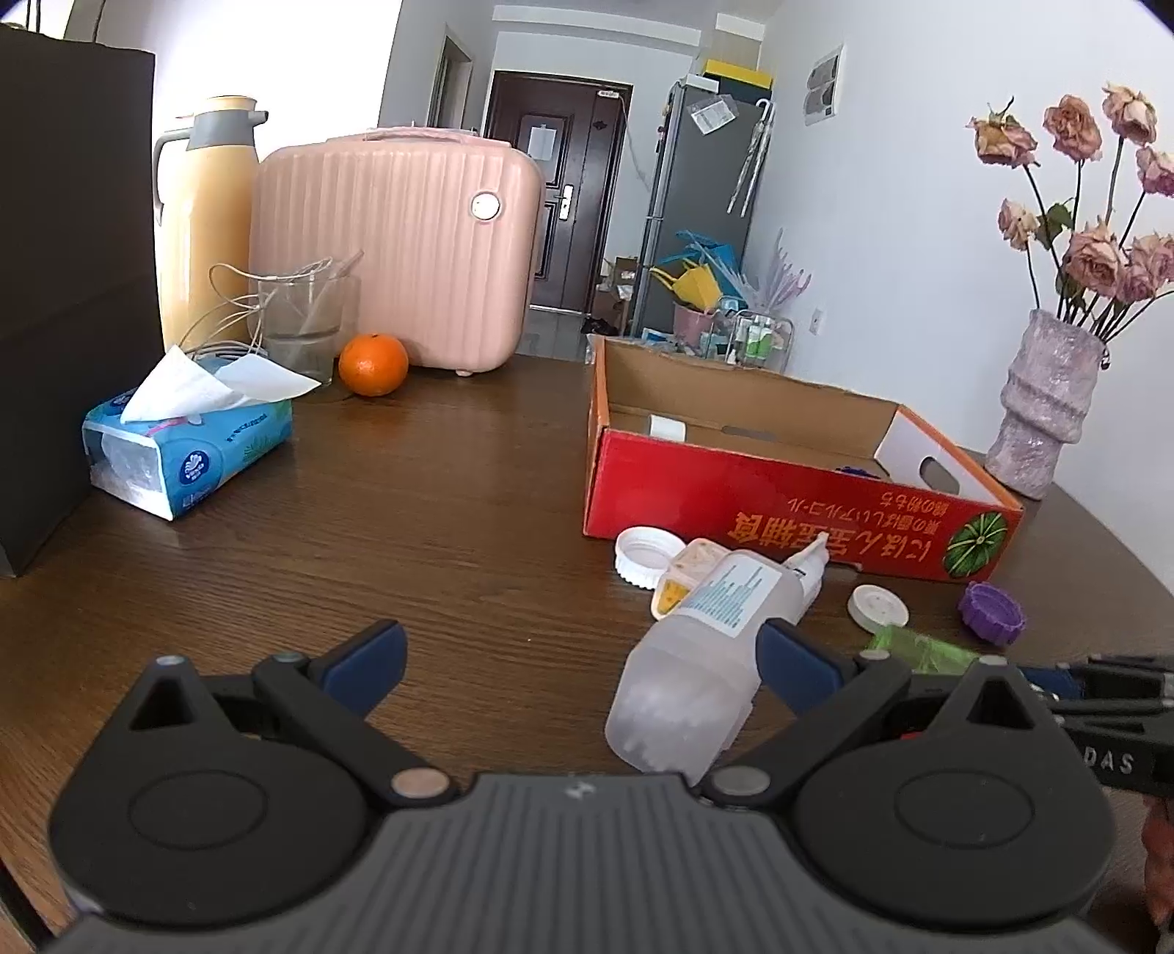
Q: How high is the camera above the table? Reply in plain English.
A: The lens's height over the table is 7.4 in.
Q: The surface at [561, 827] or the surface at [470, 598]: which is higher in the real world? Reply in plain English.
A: The one that's higher is the surface at [561, 827].
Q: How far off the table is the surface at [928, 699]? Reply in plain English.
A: The surface at [928, 699] is 5.0 in above the table.
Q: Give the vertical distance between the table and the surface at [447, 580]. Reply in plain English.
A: Measured up from the table, the surface at [447, 580] is at 0.0 in.
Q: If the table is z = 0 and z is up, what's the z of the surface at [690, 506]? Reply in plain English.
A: The surface at [690, 506] is 1.3 in above the table.
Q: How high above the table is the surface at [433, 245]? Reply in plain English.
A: Relative to the table, the height of the surface at [433, 245] is 5.1 in.
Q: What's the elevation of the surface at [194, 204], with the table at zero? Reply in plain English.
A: The surface at [194, 204] is 7.0 in above the table.
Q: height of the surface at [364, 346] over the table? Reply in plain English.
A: Relative to the table, the height of the surface at [364, 346] is 1.7 in.
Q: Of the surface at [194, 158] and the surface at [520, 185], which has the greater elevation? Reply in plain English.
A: Of the surface at [194, 158] and the surface at [520, 185], the surface at [194, 158] is higher.
